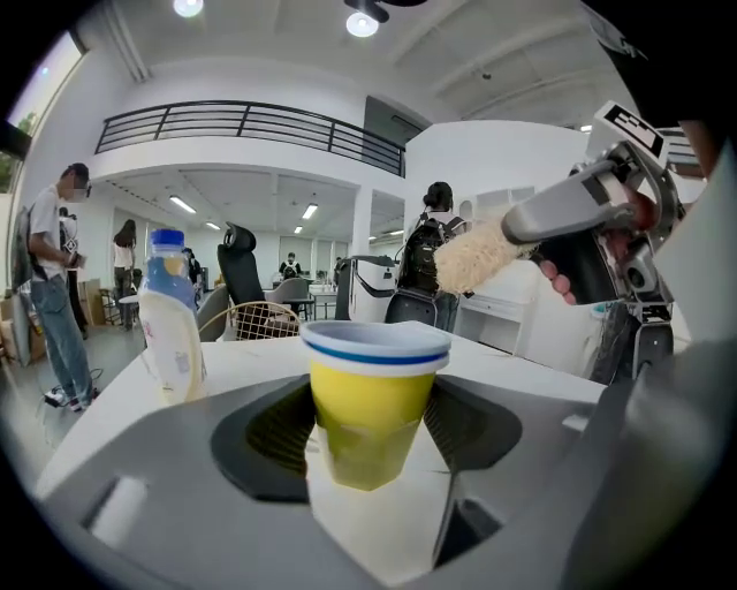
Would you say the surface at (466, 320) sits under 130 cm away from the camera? No
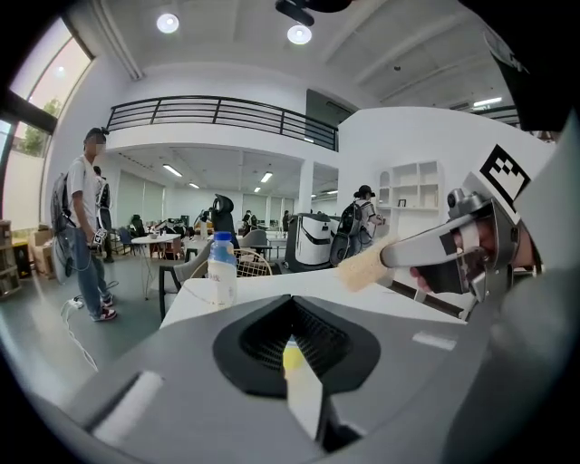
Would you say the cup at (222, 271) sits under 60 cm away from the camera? Yes
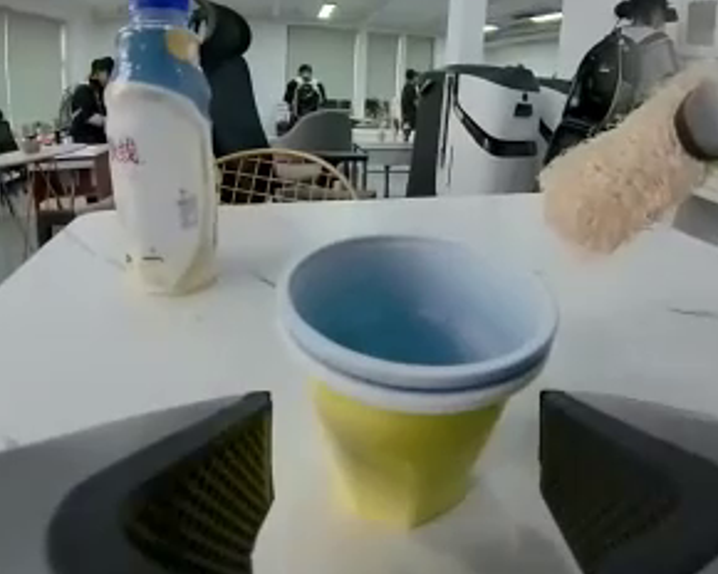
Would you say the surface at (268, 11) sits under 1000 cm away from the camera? Yes
